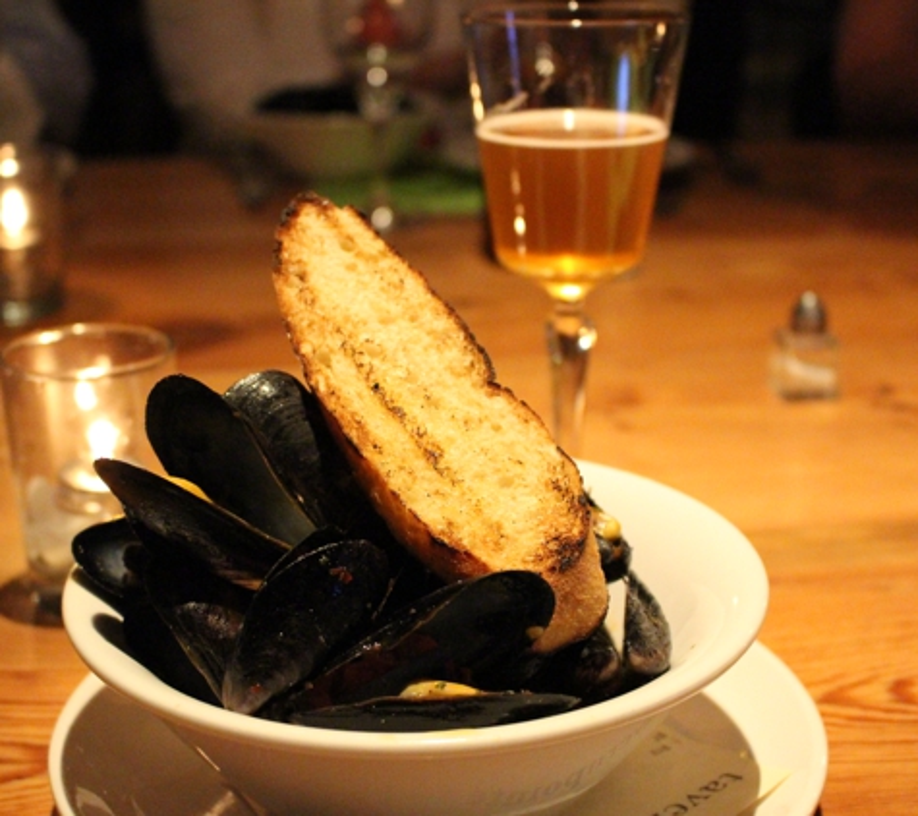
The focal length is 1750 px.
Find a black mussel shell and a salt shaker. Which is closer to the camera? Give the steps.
Black mussel shell: at (437, 712), depth ≈ 46.9 cm
Salt shaker: at (806, 354), depth ≈ 89.8 cm
Comparison: 46.9 < 89.8
Closer: black mussel shell
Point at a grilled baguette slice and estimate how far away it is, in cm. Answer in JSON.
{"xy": [433, 418], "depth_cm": 54.3}
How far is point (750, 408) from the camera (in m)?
0.867
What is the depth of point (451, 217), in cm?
126.8
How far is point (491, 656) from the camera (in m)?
0.484
